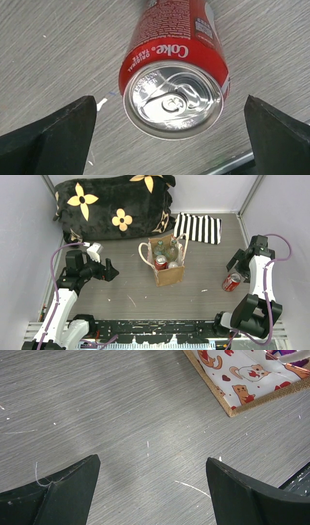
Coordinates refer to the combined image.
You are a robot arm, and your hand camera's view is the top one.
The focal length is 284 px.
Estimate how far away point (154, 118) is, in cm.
15.9
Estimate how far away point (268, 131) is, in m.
0.112
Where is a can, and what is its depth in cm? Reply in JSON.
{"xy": [174, 64], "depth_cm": 14.4}
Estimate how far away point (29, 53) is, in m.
0.273
